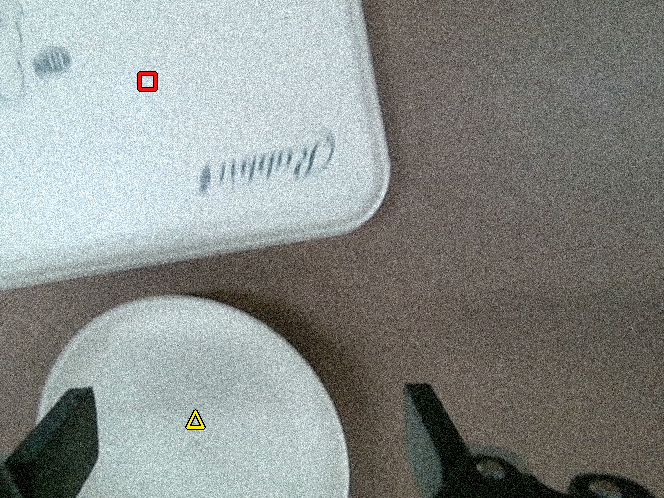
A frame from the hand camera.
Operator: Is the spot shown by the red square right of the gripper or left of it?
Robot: left
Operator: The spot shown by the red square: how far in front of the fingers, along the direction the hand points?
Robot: 7.0 inches
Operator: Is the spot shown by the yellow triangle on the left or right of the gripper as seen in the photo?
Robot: left
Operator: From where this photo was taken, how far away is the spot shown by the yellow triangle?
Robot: 13.0 inches
